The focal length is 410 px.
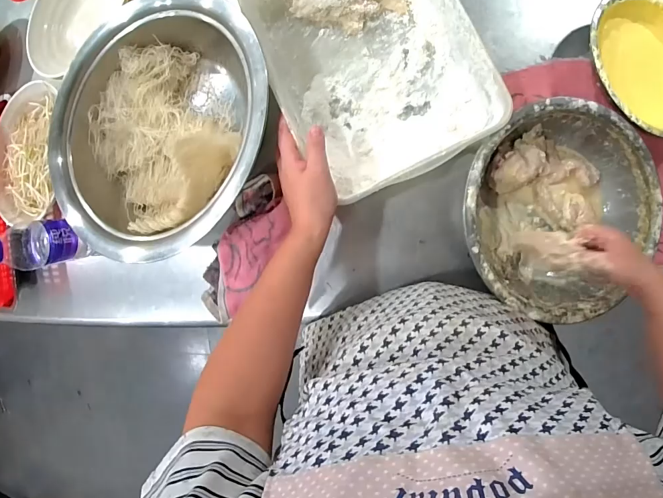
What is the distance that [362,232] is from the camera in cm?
57.0

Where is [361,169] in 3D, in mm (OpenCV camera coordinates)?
(37, -104, 533)

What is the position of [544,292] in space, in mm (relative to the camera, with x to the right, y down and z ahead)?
(286, 63, 505)

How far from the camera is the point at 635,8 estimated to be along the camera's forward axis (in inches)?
16.42

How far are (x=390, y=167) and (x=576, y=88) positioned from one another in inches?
12.27

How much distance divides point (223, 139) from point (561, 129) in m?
0.462

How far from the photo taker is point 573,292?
19.46 inches

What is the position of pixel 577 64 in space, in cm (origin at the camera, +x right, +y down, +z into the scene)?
(35.4, -28.3, 49.2)

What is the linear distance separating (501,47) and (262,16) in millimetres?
362

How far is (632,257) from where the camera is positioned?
368 mm

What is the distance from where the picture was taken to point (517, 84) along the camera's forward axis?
1.675ft

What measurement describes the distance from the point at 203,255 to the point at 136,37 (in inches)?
12.99

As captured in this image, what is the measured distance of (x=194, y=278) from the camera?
594 mm

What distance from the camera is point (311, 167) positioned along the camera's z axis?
0.434 metres

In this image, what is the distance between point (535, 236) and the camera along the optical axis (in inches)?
18.38

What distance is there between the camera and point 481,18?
50.8 centimetres

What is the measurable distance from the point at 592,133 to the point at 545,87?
0.101 m
